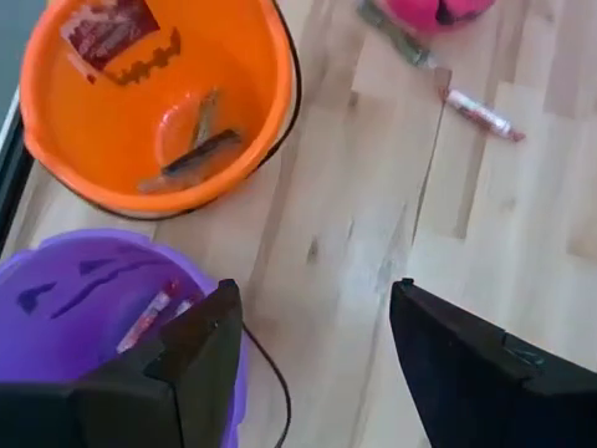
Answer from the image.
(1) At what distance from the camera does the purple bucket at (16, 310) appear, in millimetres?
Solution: 252 millimetres
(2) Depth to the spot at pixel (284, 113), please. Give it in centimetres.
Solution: 24 centimetres
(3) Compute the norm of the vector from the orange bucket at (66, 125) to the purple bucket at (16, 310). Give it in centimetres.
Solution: 13 centimetres
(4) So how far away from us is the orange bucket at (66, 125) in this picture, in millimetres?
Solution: 260 millimetres
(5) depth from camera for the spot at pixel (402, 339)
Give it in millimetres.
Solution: 98 millimetres
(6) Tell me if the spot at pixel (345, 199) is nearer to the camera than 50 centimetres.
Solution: yes
